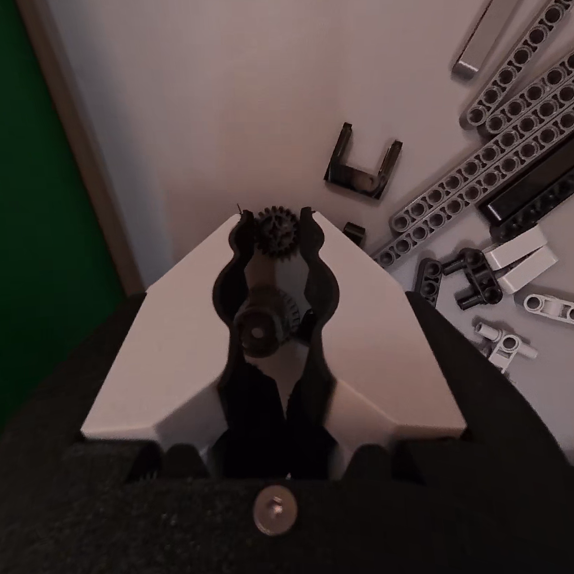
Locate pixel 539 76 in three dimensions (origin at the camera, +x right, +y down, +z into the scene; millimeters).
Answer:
(90, -76, 125)

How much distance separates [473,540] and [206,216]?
138 millimetres

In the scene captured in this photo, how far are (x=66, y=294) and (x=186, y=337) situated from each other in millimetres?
68

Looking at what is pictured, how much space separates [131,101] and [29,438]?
0.14m

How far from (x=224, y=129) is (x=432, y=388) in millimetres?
127

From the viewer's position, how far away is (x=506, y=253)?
140mm

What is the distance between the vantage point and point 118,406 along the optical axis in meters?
0.07

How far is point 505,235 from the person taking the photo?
14.1 cm

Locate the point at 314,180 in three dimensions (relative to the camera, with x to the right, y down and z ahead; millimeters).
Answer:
(11, -46, 148)

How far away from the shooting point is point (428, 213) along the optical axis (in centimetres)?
13.9

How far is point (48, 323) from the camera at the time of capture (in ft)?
0.37

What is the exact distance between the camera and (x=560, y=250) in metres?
0.14

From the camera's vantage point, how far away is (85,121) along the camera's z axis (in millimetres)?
153

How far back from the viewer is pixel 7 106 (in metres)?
0.12

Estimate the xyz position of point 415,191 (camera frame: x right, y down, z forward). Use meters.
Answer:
(0.052, -0.040, 0.145)

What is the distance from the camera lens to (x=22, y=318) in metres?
0.10
